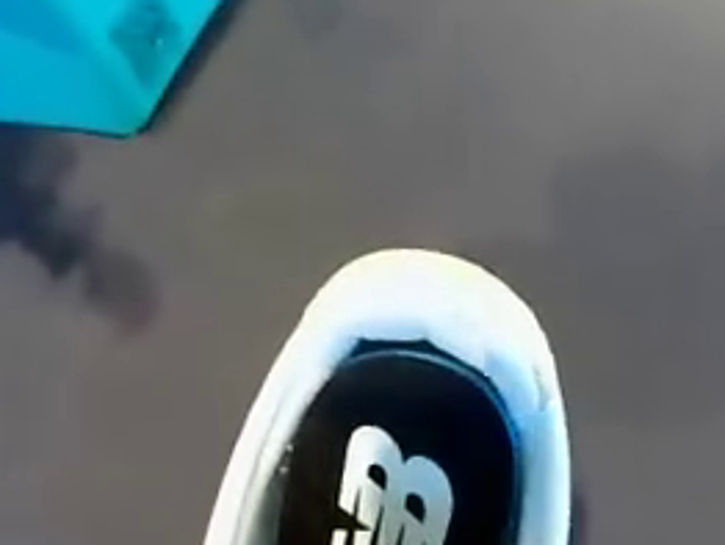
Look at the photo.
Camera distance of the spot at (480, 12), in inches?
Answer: 11.4 inches
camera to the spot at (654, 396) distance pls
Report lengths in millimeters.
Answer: 208 millimeters
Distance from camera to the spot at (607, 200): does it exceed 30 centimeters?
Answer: no
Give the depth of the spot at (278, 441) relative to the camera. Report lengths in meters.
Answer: 0.131 meters
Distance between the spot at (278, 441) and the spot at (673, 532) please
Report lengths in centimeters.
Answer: 16.4 centimeters
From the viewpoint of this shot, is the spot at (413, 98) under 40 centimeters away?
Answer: yes
